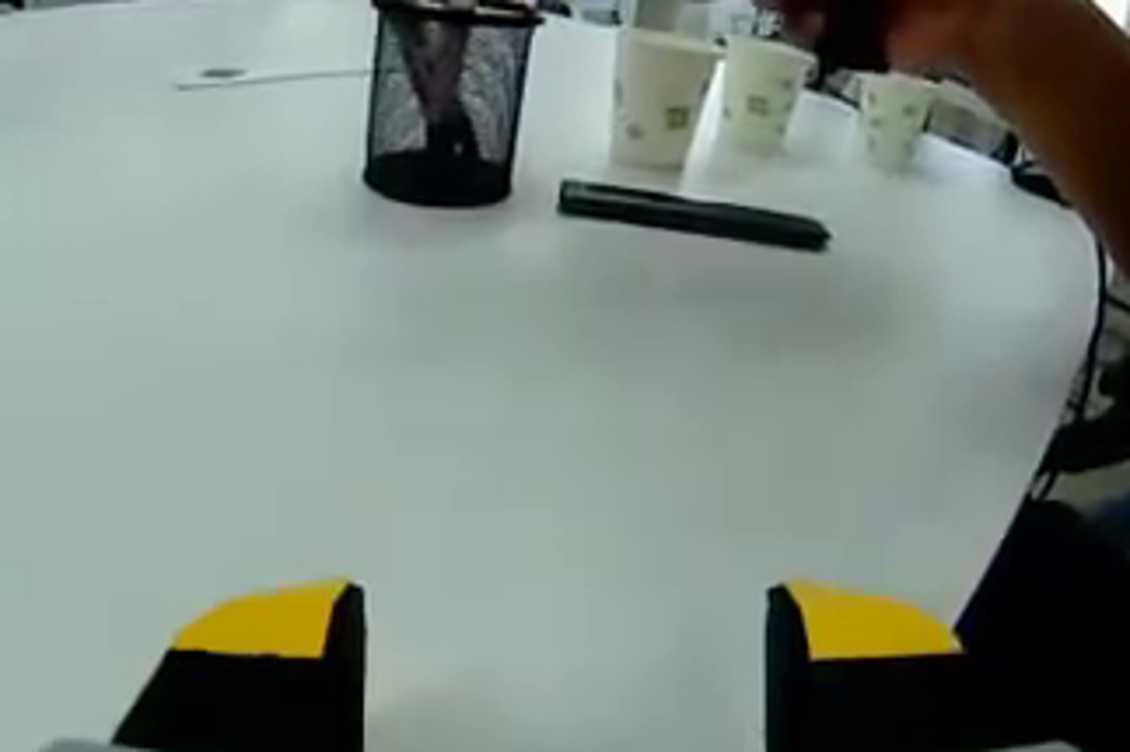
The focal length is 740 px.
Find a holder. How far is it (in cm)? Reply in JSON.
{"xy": [446, 99], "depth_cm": 34.7}
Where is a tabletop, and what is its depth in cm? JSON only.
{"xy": [82, 365], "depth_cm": 20.7}
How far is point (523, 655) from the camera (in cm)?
14.7
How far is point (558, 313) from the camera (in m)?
0.291
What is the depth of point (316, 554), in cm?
16.3
